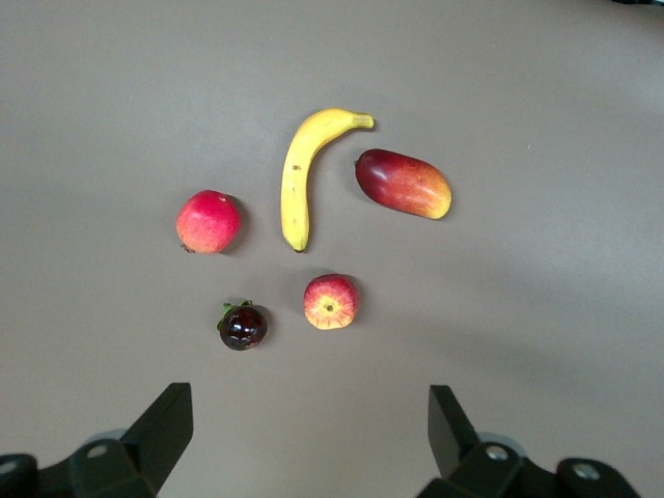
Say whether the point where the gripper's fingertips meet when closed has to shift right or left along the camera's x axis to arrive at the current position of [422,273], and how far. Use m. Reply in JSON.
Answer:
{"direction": "right", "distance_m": 0.125}

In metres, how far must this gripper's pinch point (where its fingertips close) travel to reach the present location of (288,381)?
0.425

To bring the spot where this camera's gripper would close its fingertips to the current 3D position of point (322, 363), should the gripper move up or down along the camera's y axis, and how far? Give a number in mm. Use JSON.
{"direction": "down", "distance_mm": 91}

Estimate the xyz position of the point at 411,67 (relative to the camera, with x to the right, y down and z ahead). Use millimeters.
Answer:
(94, -229, 494)

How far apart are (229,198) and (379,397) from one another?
13.44 inches

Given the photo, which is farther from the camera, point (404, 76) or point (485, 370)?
point (485, 370)

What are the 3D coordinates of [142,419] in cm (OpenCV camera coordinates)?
(-5.9, 5.1, 12.2)

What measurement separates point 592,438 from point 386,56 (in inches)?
22.10

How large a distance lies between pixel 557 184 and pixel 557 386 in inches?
10.36

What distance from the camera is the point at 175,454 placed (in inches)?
5.28

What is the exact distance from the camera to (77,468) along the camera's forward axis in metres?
0.098

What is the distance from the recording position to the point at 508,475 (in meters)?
0.095

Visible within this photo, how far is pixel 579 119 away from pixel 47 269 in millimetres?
750

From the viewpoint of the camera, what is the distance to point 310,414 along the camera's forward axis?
571mm

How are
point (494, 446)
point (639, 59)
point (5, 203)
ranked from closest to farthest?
1. point (494, 446)
2. point (639, 59)
3. point (5, 203)

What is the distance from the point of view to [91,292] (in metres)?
0.584

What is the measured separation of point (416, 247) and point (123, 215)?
0.407 metres

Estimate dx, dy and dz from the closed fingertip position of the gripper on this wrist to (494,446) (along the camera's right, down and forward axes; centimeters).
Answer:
(5.3, -1.1, -5.8)

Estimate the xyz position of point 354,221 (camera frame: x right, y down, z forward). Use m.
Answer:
(0.025, -0.042, 0.528)

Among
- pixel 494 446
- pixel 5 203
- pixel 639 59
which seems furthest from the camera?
pixel 5 203

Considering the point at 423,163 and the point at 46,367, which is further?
the point at 46,367

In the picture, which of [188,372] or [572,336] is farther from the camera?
[188,372]

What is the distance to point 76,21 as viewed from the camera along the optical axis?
1.749ft

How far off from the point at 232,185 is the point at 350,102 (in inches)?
7.40

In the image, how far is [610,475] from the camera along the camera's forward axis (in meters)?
0.094

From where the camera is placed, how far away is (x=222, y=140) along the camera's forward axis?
533mm

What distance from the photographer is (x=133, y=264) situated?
57.1cm
